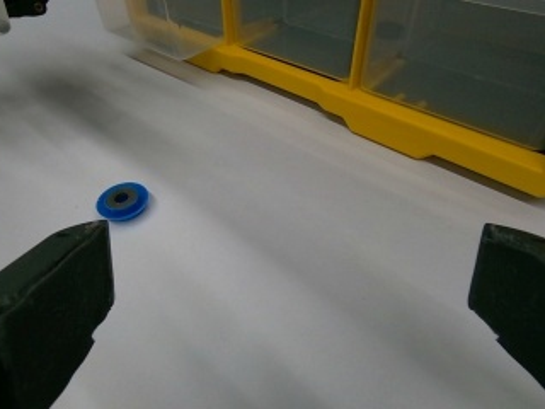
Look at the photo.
| measured distance the spot at (121, 86) to the organiser at (438, 128) | 25.4 cm |
| measured distance the blue disc at (123, 201) to the spot at (242, 17) | 17.7 cm |
| excess range of the blue disc at (123, 201) relative to the spot at (476, 346) | 5.8 cm |
| camera range to the organiser at (438, 128) | 22.3 cm |
| farther from viewpoint the spot at (53, 101) vs the spot at (336, 60) | the spot at (53, 101) |
| more distant: the spot at (430, 218) or the spot at (121, 86) | the spot at (121, 86) |
| the spot at (242, 17) depth (from camera) | 29.0 cm |
| distance the spot at (273, 149) to the spot at (336, 60) | 7.6 cm |
